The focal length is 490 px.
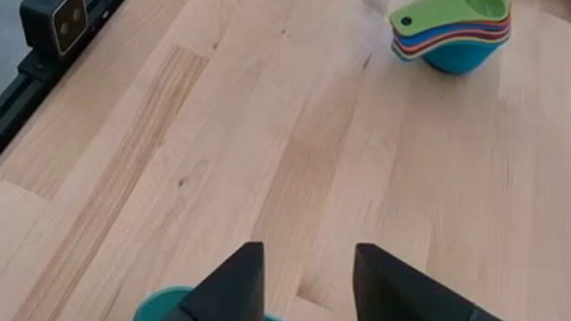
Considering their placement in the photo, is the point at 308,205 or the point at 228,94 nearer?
the point at 308,205

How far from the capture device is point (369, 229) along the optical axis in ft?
1.35

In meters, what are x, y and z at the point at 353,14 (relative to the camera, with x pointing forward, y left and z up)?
(0.542, -0.073, 0.159)

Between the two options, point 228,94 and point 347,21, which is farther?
point 347,21

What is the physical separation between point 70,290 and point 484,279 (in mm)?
330

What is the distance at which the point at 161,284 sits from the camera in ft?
1.11

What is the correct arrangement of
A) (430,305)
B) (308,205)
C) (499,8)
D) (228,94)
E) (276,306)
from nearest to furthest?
(430,305) < (276,306) < (308,205) < (228,94) < (499,8)

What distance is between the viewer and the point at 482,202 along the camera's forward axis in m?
0.46

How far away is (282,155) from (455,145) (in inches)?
7.15

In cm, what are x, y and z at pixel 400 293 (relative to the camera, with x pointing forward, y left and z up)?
(7.8, -1.8, -2.1)

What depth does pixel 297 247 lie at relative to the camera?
384mm

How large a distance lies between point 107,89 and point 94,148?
59 mm

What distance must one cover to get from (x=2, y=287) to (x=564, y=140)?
546 mm

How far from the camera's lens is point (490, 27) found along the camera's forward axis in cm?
48.0

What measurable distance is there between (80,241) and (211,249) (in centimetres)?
9.3

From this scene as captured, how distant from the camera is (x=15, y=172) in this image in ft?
1.15

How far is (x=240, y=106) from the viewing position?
17.19 inches

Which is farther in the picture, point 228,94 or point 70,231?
point 228,94

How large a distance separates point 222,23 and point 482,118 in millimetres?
284

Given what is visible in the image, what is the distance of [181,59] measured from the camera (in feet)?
1.46

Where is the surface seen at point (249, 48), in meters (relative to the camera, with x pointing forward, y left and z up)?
(0.475, 0.035, 0.107)

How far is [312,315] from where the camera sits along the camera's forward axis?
360 millimetres

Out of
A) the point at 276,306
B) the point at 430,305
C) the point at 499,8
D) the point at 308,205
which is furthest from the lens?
the point at 499,8
